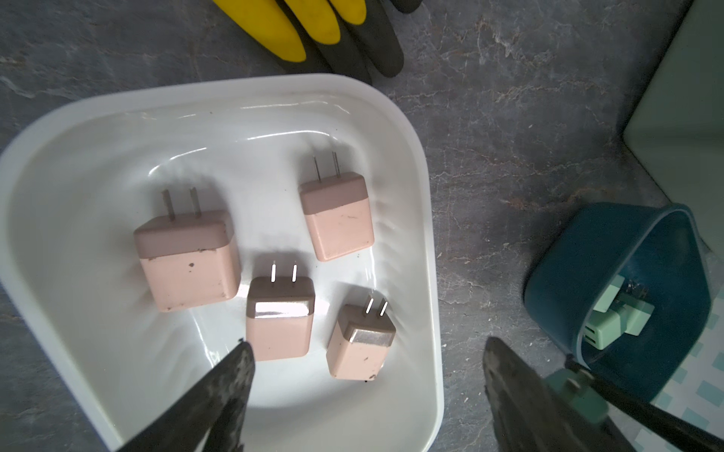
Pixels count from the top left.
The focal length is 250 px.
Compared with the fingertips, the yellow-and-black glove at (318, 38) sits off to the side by 2.5 centimetres left.
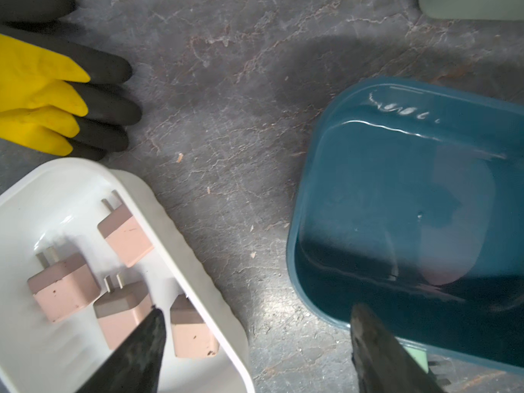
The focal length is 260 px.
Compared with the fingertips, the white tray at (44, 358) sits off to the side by 18.0 centimetres left.
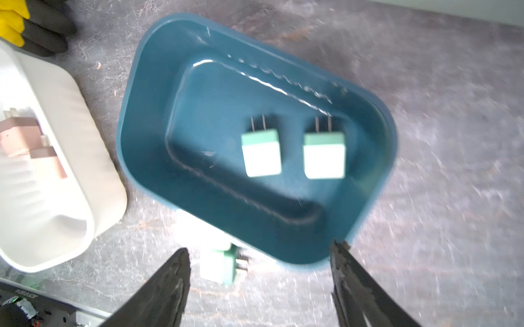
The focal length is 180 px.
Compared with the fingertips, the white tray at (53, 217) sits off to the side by 32.8 centimetres left.
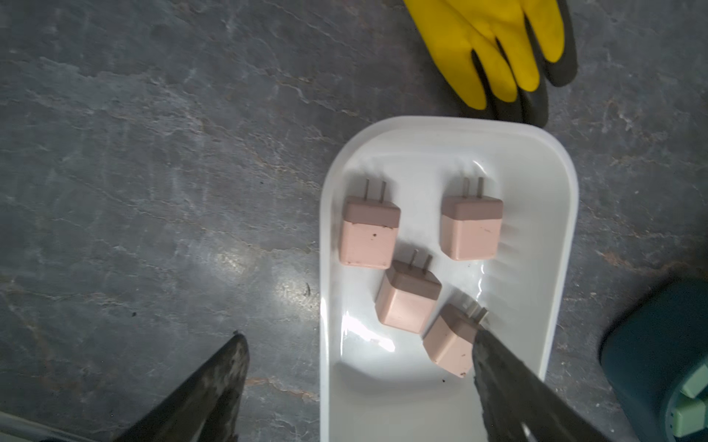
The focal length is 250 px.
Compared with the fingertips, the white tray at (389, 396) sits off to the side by 3.1 centimetres right.
